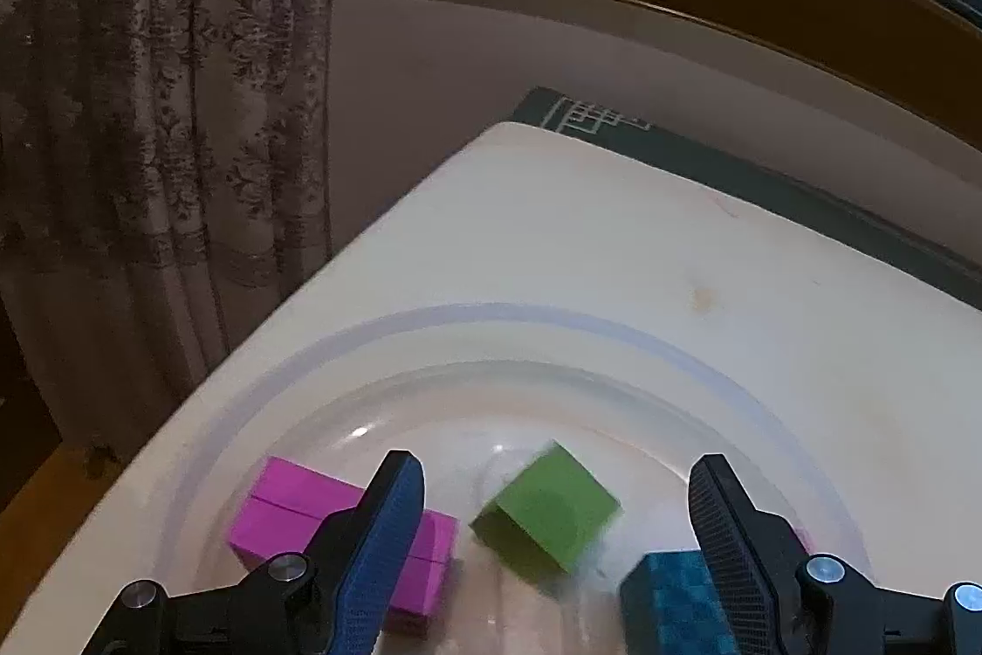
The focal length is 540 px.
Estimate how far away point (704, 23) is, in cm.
42.0
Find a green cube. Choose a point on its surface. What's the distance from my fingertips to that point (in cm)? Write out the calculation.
Where the fingertips would meet: at (551, 462), depth: about 13.1 cm
Green cube: at (544, 520), depth: about 14.2 cm
Ahead = object depth - fingertip depth = 14.2 - 13.1 = 1.1 cm
Right of the fingertips: about -0.2 cm
Down from the fingertips: about 2.0 cm
Straight-line distance = sqrt(ahead^2 + right^2 + down^2) = sqrt(1.1^2 + (-0.2)^2 + 2.0^2) = 2.3 cm
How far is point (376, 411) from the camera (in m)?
0.195
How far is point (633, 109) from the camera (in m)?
0.492
